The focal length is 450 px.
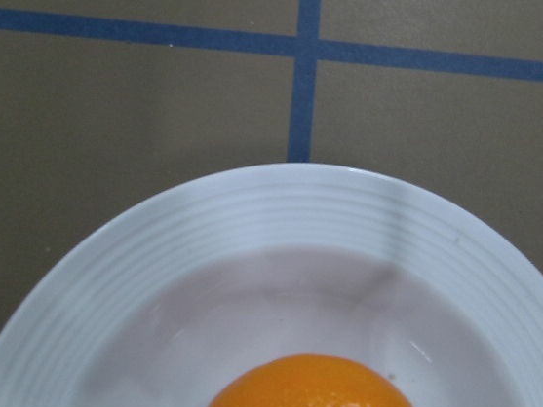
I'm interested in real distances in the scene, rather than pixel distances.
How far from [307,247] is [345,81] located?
3.33 inches

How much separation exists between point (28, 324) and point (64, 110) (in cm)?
9.3

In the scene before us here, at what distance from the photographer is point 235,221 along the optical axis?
15.8 cm

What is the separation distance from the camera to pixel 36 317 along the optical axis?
0.149 m

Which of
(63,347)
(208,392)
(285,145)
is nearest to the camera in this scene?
(63,347)

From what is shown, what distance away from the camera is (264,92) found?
0.200 m

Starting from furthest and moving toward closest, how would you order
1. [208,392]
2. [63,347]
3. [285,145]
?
1. [285,145]
2. [208,392]
3. [63,347]

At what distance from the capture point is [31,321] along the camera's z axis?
14.8 centimetres

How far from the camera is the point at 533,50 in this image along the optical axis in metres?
0.209

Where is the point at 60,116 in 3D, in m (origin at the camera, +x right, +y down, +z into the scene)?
(-0.090, -0.037, 0.195)

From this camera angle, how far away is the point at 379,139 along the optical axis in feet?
0.653

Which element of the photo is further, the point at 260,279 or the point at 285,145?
the point at 285,145

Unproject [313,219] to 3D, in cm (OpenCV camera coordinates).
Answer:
(1.5, 0.6, 15.9)

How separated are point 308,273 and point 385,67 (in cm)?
10.3

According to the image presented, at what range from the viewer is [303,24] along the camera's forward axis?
0.677ft

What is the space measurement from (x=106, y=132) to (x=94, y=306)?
0.256 ft

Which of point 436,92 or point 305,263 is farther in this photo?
point 436,92

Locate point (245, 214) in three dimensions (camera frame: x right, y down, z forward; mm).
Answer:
(-9, 4, 158)

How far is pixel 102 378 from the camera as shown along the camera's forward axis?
156mm

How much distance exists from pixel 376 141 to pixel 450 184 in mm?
37

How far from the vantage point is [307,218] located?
0.523ft

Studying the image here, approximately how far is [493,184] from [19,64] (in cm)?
21.3
